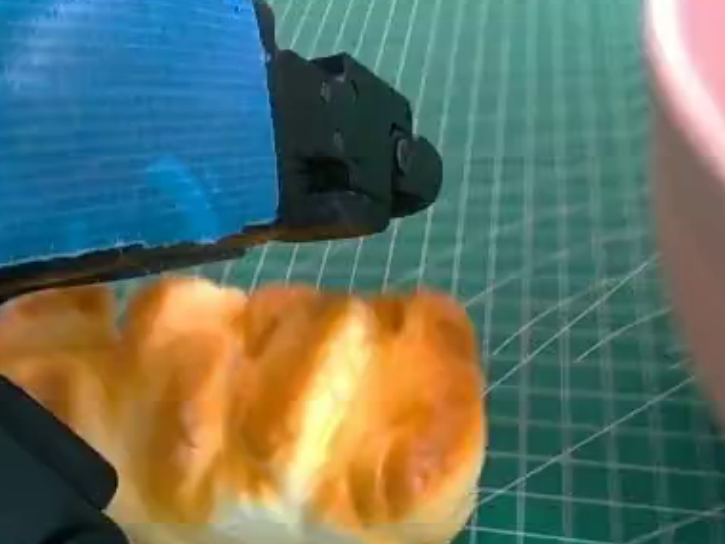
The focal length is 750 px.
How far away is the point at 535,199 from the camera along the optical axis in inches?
9.18

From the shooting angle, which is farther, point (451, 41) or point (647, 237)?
point (451, 41)

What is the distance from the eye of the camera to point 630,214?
22.5 centimetres

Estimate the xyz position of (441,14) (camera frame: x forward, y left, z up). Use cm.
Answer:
(32.4, -3.2, 10.5)

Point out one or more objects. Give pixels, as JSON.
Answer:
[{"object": "golden glazed bread roll", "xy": [264, 428]}]

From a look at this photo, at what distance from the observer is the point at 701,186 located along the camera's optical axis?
0.300 feet

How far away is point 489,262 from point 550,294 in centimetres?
2.0

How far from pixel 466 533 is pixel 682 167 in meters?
0.091

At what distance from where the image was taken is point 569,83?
278 mm

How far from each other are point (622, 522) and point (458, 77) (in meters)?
0.181

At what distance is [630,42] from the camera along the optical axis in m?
0.292

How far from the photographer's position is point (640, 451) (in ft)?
0.551

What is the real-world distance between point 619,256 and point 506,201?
3.8cm

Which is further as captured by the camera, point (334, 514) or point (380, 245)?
point (380, 245)

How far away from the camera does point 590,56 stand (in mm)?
288

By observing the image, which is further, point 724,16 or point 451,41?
point 451,41

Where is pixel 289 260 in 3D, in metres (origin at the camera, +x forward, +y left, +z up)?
(0.223, 0.022, 0.003)

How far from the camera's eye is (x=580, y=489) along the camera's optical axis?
6.38 inches
